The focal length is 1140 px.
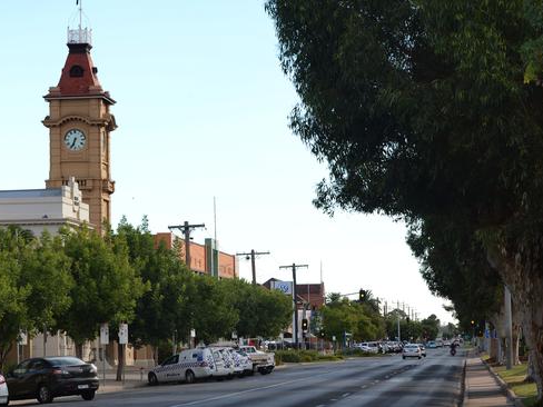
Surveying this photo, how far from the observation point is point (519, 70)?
19.4 m

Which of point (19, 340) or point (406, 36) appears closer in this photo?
point (406, 36)

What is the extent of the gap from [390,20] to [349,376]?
34055mm

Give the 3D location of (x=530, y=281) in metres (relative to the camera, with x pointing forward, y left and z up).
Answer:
(25.01, -5.63, -1.71)

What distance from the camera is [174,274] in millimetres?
59273

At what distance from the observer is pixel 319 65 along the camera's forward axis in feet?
75.0

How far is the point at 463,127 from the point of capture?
20821 mm

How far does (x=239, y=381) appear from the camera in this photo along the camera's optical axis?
49.8 metres

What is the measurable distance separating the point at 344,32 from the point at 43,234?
29.8 m

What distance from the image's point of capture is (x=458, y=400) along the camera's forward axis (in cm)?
3273

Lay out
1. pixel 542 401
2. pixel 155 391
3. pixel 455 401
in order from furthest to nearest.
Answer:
1. pixel 155 391
2. pixel 455 401
3. pixel 542 401

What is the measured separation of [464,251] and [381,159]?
6992 millimetres

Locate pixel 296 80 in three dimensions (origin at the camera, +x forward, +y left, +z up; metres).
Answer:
(23.63, -0.52, 2.54)

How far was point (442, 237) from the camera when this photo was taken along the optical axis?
2790 cm

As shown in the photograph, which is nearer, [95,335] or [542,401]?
[542,401]

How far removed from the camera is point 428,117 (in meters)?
20.7

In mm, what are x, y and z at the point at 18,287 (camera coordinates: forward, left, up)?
(43225, 9617, -3192)

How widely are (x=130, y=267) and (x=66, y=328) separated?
424 centimetres

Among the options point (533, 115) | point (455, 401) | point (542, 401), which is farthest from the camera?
point (455, 401)

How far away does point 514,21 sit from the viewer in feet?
65.1

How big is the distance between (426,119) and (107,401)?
16.7m

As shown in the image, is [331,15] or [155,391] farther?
[155,391]

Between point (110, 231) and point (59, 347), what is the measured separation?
1654cm
